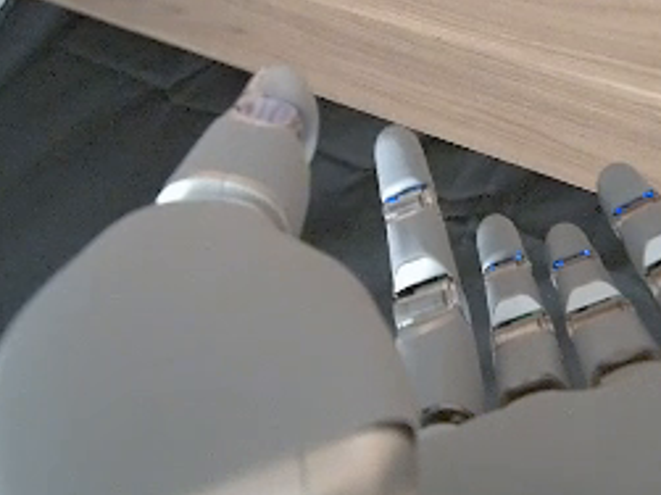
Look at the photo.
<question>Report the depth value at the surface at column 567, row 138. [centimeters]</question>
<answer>37 centimeters</answer>
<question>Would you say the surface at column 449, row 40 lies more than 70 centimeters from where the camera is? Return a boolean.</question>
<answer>false</answer>
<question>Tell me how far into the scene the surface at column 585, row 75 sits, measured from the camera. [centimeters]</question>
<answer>31 centimeters</answer>
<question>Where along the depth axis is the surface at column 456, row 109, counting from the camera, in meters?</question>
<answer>0.42 meters</answer>
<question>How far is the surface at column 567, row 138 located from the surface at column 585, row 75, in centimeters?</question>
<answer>7 centimeters</answer>
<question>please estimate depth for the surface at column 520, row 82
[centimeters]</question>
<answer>35 centimeters</answer>
